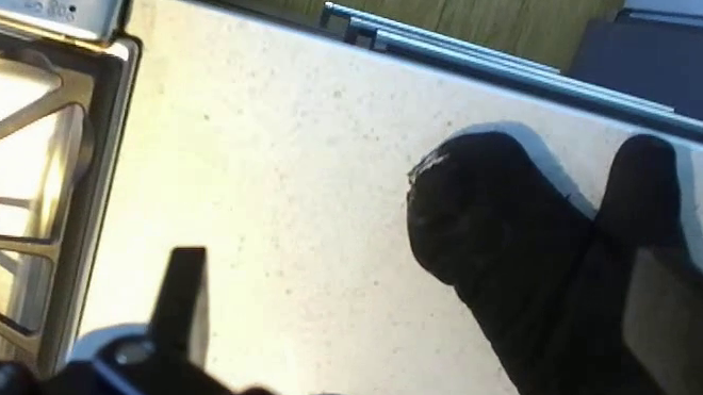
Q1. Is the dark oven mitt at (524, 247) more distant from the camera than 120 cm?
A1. no

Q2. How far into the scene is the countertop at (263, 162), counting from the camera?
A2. 53.3 cm

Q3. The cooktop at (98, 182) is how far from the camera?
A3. 50.0 cm

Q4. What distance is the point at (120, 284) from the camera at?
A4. 53.8 cm

